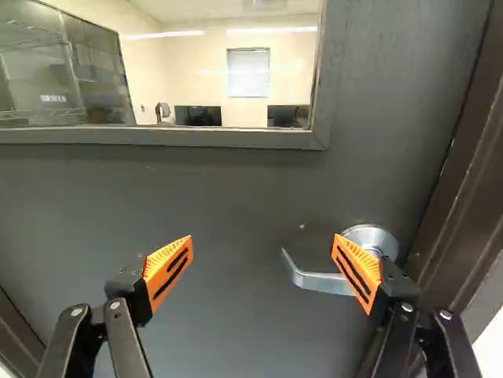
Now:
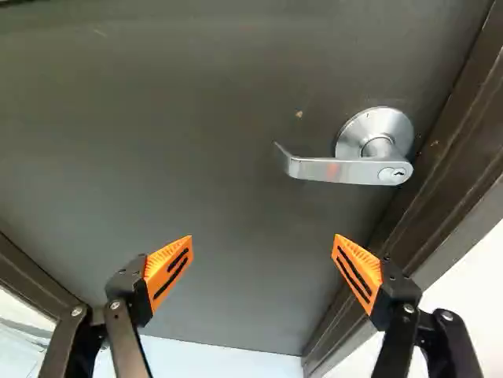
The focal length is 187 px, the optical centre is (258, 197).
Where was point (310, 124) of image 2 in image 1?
[310, 234]
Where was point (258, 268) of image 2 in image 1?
[263, 355]
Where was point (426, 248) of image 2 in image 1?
hidden
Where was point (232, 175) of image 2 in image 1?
[242, 269]
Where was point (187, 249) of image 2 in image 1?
on the gripper
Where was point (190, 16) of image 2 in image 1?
[218, 163]
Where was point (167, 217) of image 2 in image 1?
[177, 301]
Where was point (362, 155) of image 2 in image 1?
hidden
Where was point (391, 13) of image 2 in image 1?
[368, 167]
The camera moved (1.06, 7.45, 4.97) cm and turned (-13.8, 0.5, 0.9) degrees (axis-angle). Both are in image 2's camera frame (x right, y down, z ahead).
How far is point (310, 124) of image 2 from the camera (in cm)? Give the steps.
In image 1: (310, 234)
Lens distortion: small
With the camera's turn undone = (310, 234) rotated by (13.8, -0.5, -0.9) degrees = (308, 188)
Parallax in y = 188 − 124 = 64 px
Pixels from centre = 188 − 197 = -9 px
Depth = (focal length × move down − pixels from centre × move ahead) ÷ parallax = (187 × 7.45 − (-9) × 4.97) ÷ 64 = (1393.15 − (-44.73)) ÷ 64 = 1437.88 ÷ 64 = 22.5 cm
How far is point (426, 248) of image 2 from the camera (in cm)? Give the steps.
In image 1: hidden, so can't triangulate
Estimated depth ≈ 21.9 cm
